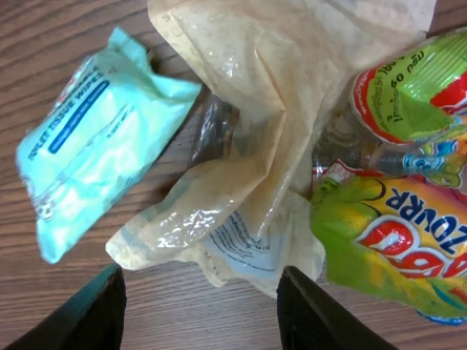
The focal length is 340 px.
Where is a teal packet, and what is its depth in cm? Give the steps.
Position in the image: (87, 155)
Endpoints: (36, 217), (151, 69)
Span in the image = √((151 - 36)² + (217 - 69)²) = 187 px
Actual span ≈ 10.1 cm
Depth = focal length × actual span / span in the image = 340 × 10.1 / 187 = 18.4 cm
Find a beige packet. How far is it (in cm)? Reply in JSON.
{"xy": [273, 40], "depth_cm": 13.9}
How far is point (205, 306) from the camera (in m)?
0.251
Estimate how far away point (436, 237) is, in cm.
13.9
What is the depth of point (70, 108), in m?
0.172
